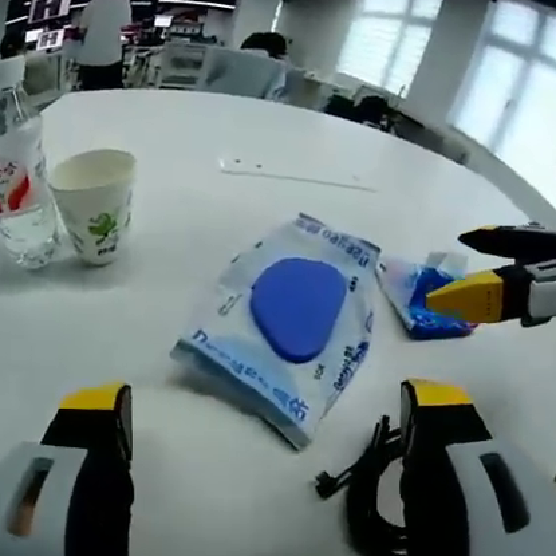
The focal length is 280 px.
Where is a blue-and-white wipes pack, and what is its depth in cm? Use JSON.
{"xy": [290, 393], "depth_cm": 17.6}
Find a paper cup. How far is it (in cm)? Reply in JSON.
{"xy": [105, 204], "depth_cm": 17.9}
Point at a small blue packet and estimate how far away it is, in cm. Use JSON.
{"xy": [406, 282], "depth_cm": 25.3}
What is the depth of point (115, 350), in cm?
17.3
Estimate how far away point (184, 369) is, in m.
0.18
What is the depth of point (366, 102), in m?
2.13
